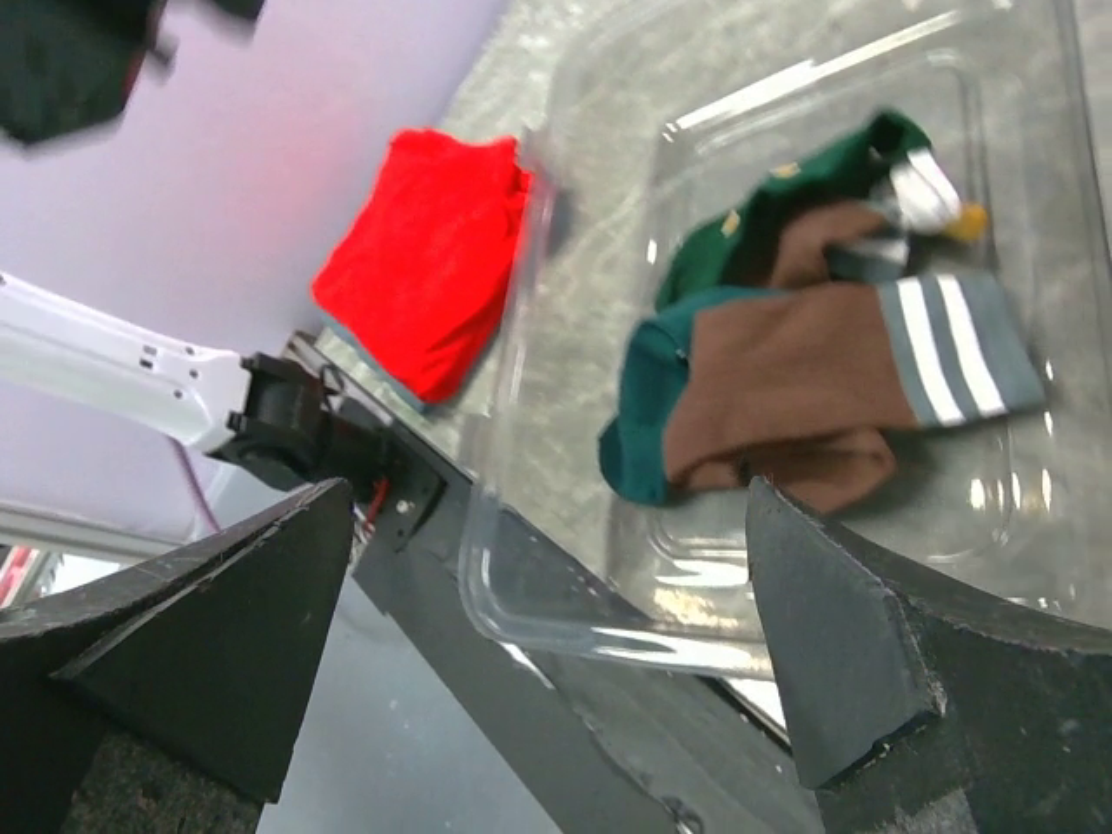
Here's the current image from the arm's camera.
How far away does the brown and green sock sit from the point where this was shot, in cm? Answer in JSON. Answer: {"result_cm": 39.8}
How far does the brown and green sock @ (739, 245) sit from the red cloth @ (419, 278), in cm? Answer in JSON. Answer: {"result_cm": 30.9}
